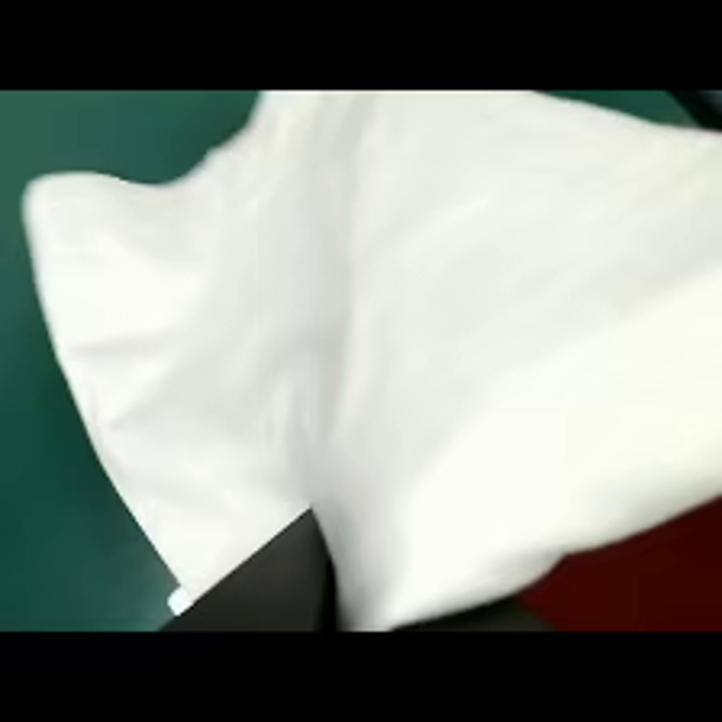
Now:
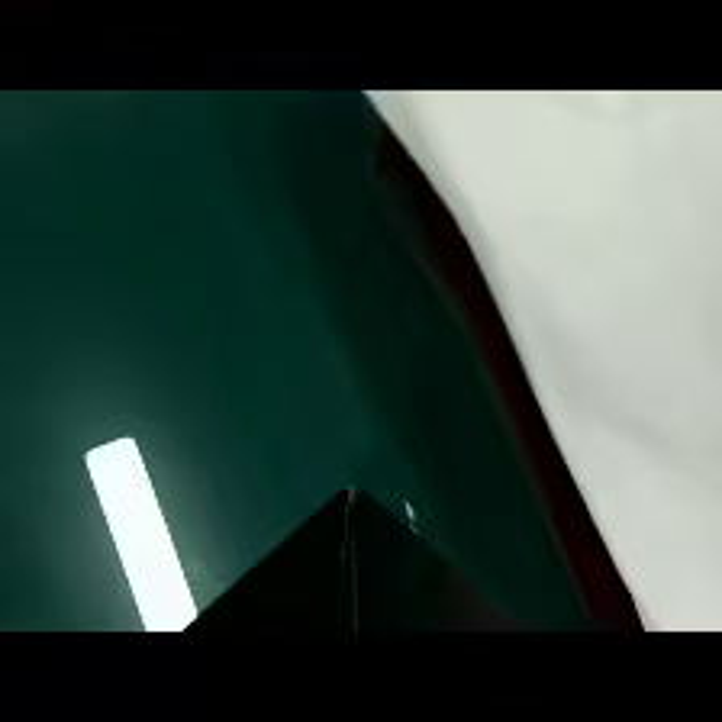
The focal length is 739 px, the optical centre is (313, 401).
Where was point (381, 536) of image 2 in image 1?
on the gripper
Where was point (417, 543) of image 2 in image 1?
on the gripper
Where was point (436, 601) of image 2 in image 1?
on the gripper
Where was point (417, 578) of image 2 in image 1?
on the gripper
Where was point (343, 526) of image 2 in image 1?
on the gripper
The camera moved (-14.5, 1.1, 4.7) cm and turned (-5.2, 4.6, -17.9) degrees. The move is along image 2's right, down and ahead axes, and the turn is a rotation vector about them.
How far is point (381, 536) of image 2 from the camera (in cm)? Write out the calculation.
Same point in image 1: it moves with the camera, so can't triangulate
Depth ≈ 14.2 cm
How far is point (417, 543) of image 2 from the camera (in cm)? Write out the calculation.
Same point in image 1: it moves with the camera, so can't triangulate
Depth ≈ 13.9 cm
